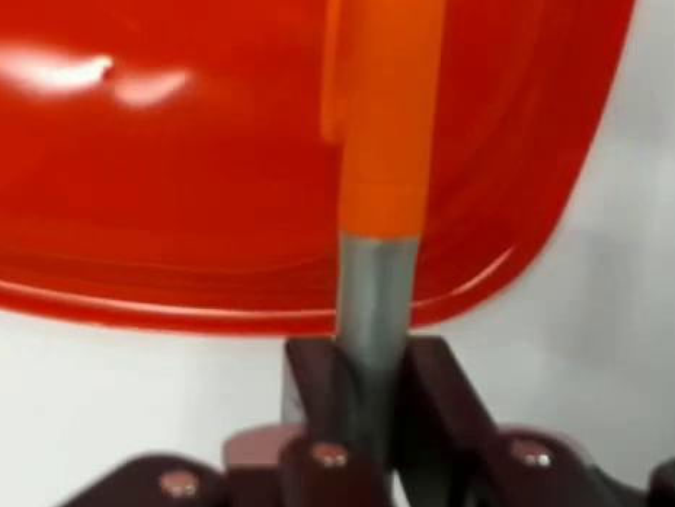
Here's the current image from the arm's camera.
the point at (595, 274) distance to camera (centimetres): 33.1
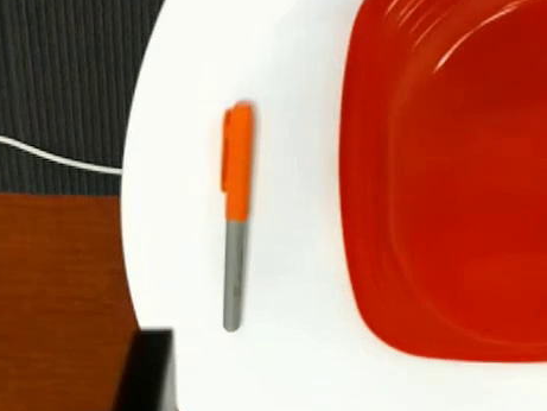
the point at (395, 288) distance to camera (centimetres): 48.6
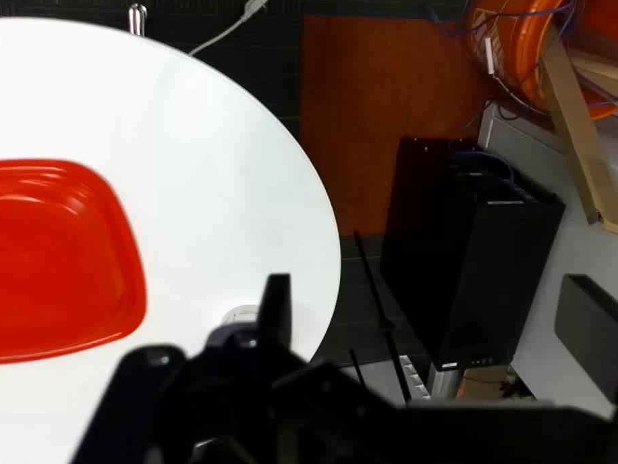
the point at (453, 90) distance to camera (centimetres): 136.0
